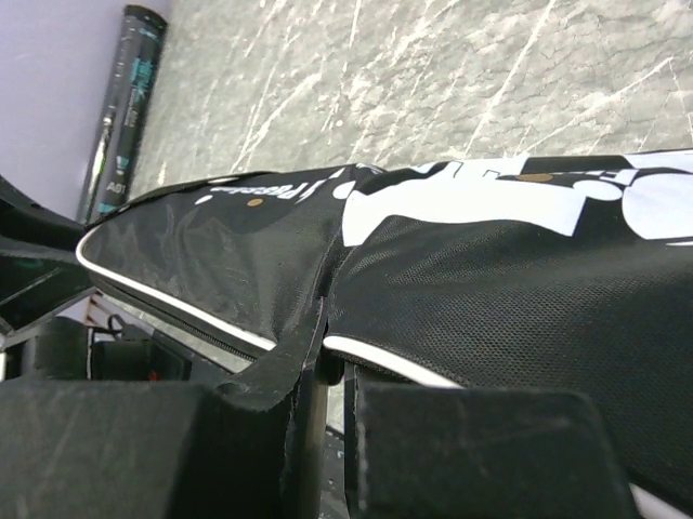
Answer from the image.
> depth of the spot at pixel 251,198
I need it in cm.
about 23.6 cm
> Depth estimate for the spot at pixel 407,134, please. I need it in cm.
about 33.2 cm
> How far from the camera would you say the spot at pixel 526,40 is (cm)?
about 27.7 cm
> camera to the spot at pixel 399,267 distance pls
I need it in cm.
about 11.4 cm
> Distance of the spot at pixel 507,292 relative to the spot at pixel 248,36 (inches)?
about 21.8 in
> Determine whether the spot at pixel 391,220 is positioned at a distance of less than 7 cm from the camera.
no
